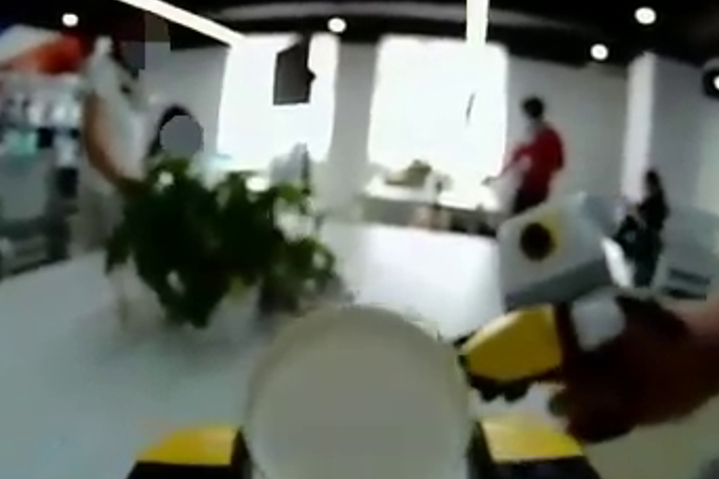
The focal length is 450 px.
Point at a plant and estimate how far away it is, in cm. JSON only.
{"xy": [202, 240], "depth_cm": 62.5}
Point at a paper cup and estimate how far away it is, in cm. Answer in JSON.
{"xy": [356, 429], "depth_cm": 9.3}
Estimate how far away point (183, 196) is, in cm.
65.9
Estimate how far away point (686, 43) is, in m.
3.573
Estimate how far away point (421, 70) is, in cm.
503.0
